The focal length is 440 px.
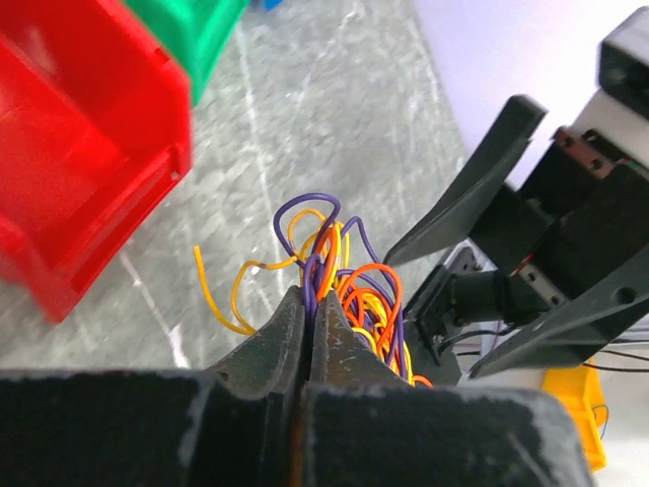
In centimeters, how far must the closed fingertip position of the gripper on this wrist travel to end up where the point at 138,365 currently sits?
16.0

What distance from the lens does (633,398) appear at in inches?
37.40

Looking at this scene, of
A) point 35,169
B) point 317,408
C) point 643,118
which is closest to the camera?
point 317,408

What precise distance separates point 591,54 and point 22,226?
27.82 inches

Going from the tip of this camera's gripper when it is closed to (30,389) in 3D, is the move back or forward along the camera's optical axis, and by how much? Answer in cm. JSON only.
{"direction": "back", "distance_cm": 11.5}

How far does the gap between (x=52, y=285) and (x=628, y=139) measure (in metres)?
0.280

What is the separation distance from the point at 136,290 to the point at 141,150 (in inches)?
3.30

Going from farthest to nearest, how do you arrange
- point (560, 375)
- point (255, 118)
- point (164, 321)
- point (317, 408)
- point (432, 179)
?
point (560, 375)
point (432, 179)
point (255, 118)
point (164, 321)
point (317, 408)

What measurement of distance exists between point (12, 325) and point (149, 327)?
7.0cm

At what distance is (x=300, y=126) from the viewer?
1.345 ft

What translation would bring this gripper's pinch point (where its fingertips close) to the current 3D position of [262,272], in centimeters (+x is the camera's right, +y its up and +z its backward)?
(-4.5, -0.4, -19.2)

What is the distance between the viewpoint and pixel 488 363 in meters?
0.212

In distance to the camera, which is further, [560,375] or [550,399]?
[560,375]

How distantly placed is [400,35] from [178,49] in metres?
0.453

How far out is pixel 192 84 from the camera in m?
0.270

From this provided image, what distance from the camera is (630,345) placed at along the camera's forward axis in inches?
28.29

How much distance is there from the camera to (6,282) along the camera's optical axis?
0.216 metres

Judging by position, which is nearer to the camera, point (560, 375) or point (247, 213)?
point (247, 213)

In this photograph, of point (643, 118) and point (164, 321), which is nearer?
point (643, 118)

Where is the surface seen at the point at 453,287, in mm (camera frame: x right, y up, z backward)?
(163, -56, -547)

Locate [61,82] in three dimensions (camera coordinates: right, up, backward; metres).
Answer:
(-0.145, 0.089, -0.244)

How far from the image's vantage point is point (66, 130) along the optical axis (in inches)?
9.84

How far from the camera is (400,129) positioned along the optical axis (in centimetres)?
56.0

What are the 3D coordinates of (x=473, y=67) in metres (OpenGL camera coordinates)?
(0.240, 0.284, -0.699)

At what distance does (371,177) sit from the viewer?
48.5 centimetres

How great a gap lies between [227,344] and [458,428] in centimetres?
28.9

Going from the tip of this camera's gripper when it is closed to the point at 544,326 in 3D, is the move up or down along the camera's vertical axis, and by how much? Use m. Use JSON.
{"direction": "down", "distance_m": 0.022}
